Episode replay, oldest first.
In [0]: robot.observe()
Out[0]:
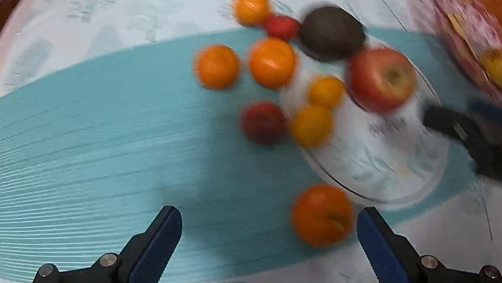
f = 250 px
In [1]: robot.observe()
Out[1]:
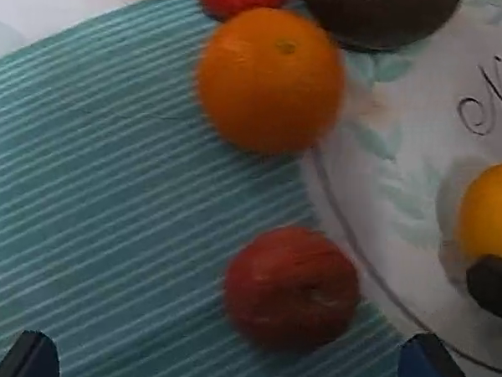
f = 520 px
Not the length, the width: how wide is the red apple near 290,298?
~3.4 centimetres.
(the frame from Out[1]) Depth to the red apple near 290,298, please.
~12.6 centimetres.
